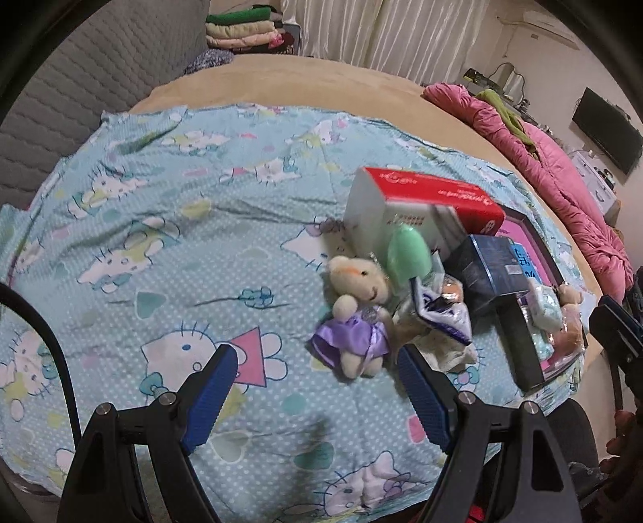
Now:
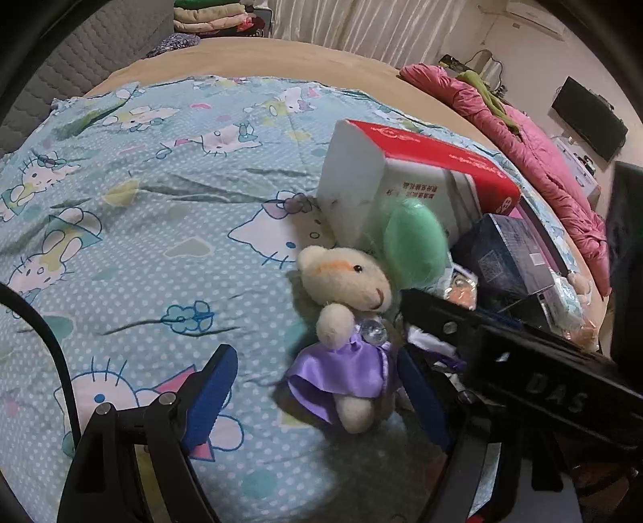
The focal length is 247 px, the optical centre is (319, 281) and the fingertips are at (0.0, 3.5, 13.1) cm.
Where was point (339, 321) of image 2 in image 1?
[345, 305]
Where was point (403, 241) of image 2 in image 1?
[398, 256]
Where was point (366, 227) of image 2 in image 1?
[376, 244]
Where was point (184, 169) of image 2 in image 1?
[244, 195]
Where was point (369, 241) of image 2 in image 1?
[376, 255]
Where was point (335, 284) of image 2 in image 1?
[347, 283]
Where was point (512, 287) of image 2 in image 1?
[486, 290]
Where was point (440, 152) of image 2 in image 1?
[431, 189]
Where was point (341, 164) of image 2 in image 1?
[360, 200]
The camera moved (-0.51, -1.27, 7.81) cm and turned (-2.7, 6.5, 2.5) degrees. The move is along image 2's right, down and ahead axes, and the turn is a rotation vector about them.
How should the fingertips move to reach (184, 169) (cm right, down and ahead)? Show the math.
In image 1: (244, 195)
Lens distortion: too large to triangulate
Estimated depth ≈ 17.5 cm
Right of the camera ≈ -11.7 cm
Down from the camera ≈ -9.7 cm
From the fingertips = (right, down, depth) - fingertips = (-11.7, -9.7, 17.5) - (0.0, 3.5, 13.1) = (-11.7, -13.2, 4.4) cm
Would closing now pinch that exact spot? no
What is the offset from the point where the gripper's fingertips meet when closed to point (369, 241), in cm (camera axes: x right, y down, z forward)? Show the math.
In image 1: (376, 255)
Lens distortion: small
Corrected for the turn = (376, 255) rotated by (2.7, -6.5, -2.5) degrees = (346, 242)
Disparity in x = 346 - 369 = -23 px
Pixels from centre = 346 - 319 = 27 px
Depth = (focal length · move right - pixels from centre · move ahead) / disparity = (247 · (-0.51) - 27 · 7.81) / (-23) = (-125.97 - 210.87) / (-23) = -336.84 / (-23) = 14.6 cm
Right of the camera = (x - centre x) · depth / focal length = (369 - 319) · 14.6 / 247 = 3.0 cm
Down from the camera = (y - centre y) · depth / focal length = (241 - 281) · 14.6 / 247 = -2.4 cm
From the fingertips = (right, down, depth) - fingertips = (3.0, -2.4, 14.6) - (0.0, 3.5, 13.1) = (3.0, -5.9, 1.5) cm
Would closing now pinch that exact spot? no
